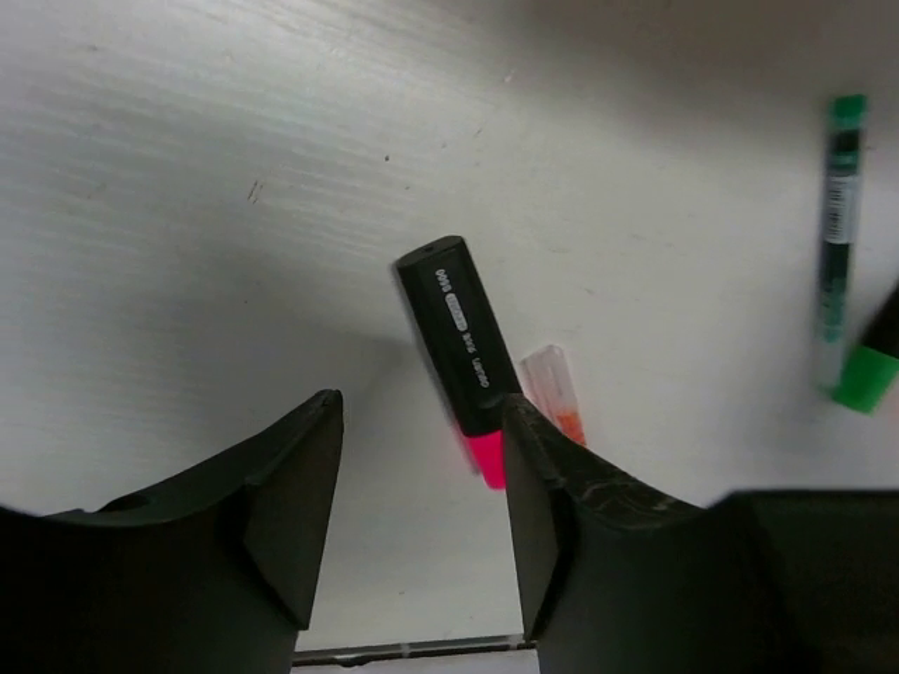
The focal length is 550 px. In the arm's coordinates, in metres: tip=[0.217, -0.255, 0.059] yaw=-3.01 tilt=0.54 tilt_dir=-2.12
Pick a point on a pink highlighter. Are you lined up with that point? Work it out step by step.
Pink highlighter: at (460, 333)
Going straight down, the gripper lands at: (374, 330)
Error right in the picture: about 0.026 m
Error up in the picture: about 0.001 m
Picture right, in the arm's axes = (cos(yaw), sin(yaw)) = (cos(-3.01), sin(-3.01)) = (-0.991, -0.131)
Picture up, in the arm's axes = (-sin(yaw), cos(yaw)) = (0.131, -0.991)
Move = error right * picture right + error up * picture up = 0.026 * (-0.991, -0.131) + 0.001 * (0.131, -0.991) = (-0.026, -0.004) m
Target = tip + move = (0.217, -0.255) + (-0.026, -0.004) = (0.191, -0.259) m
Length of the move = sqrt((-0.026)^2 + (-0.004)^2) = 0.026 m
Lined up (within 0.02 m)? 0.026 >= 0.02, so no
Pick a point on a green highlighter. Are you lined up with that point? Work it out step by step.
Green highlighter: at (873, 365)
Going straight down, the gripper lands at: (374, 330)
Error right in the picture: about 0.247 m
Error up in the picture: about -0.053 m
Picture right, in the arm's axes = (cos(yaw), sin(yaw)) = (cos(-3.01), sin(-3.01)) = (-0.991, -0.131)
Picture up, in the arm's axes = (-sin(yaw), cos(yaw)) = (0.131, -0.991)
Move = error right * picture right + error up * picture up = 0.247 * (-0.991, -0.131) + (-0.053) * (0.131, -0.991) = (-0.252, 0.020) m
Target = tip + move = (0.217, -0.255) + (-0.252, 0.020) = (-0.035, -0.235) m
Length of the move = sqrt((-0.252)^2 + 0.020^2) = 0.253 m
Lined up (within 0.02 m)? 0.253 >= 0.02, so no
